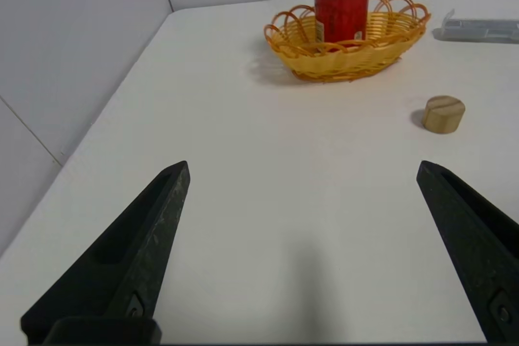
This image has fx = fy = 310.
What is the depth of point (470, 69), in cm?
34.7
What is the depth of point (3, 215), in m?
0.258
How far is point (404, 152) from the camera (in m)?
0.272
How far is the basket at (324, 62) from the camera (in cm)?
32.6
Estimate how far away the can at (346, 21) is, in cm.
34.1
